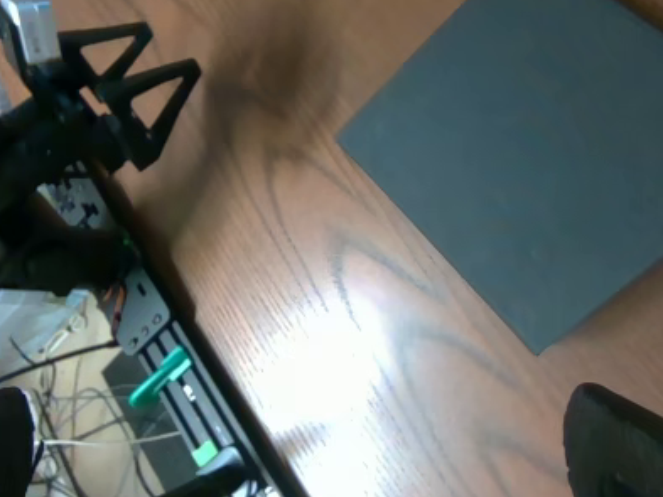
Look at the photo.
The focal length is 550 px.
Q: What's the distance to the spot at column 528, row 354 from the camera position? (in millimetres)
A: 420 millimetres
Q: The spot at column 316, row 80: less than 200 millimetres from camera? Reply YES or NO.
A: NO
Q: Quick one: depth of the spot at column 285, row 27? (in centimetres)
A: 52.8 centimetres
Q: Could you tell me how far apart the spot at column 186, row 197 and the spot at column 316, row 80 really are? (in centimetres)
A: 17.9 centimetres
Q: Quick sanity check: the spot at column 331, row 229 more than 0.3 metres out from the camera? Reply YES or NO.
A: YES
